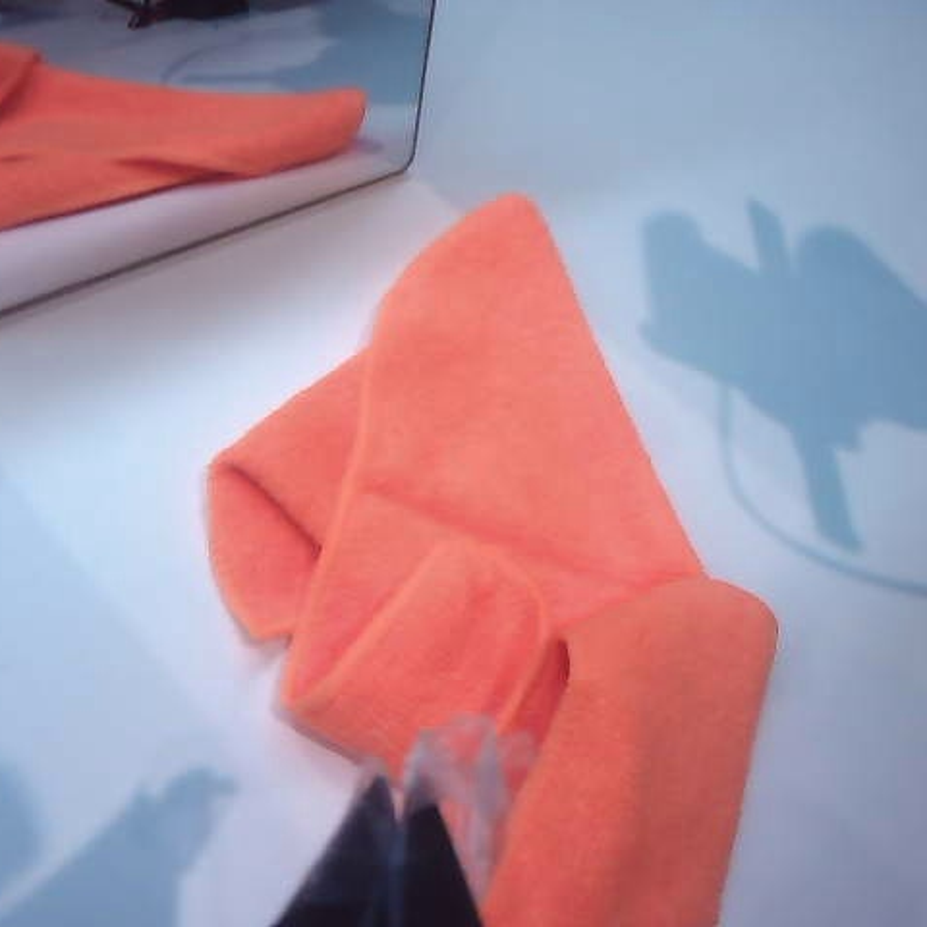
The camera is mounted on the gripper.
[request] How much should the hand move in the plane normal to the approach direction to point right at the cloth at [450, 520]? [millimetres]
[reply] Move the gripper 2 millimetres to the left and 65 millimetres down.
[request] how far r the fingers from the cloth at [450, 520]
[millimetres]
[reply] Looks like 173 millimetres.
